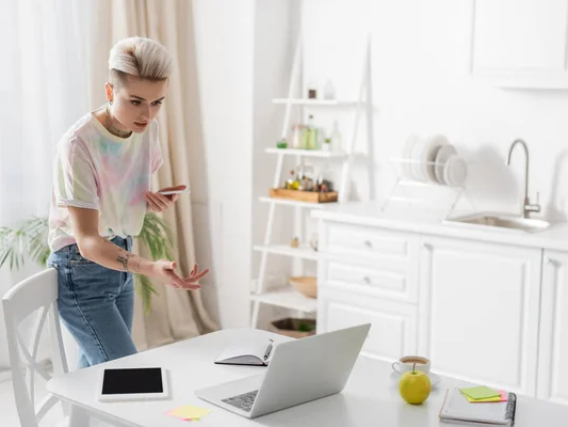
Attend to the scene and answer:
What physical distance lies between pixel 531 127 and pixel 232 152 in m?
1.58

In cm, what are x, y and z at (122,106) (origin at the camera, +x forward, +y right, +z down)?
(235, -45, -29)

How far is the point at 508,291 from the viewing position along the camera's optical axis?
3400 millimetres

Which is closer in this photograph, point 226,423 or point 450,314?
point 226,423

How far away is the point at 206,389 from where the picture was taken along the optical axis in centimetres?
201

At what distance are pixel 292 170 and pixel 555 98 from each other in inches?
58.0

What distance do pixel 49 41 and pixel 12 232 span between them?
950mm

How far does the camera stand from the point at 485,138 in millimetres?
3975

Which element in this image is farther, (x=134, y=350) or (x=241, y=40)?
(x=241, y=40)

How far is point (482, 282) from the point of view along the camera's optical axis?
3470 mm

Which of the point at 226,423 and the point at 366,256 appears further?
the point at 366,256

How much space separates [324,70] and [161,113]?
2.94 feet

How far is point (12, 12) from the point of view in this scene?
3998mm

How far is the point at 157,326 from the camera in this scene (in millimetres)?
4731

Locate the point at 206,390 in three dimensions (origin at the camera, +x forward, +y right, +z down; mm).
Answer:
(2003, -182, 413)

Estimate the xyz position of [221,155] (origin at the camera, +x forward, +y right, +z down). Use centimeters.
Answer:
(466, -34, -32)

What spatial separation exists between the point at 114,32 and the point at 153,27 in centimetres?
25

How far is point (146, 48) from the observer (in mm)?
2301

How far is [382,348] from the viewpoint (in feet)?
12.6

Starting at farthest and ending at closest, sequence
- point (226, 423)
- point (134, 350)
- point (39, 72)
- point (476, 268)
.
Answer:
point (39, 72) → point (476, 268) → point (134, 350) → point (226, 423)

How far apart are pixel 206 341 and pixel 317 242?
2.12m

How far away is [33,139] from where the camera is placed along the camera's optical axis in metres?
4.16

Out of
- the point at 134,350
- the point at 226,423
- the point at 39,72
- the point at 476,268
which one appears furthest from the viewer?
the point at 39,72
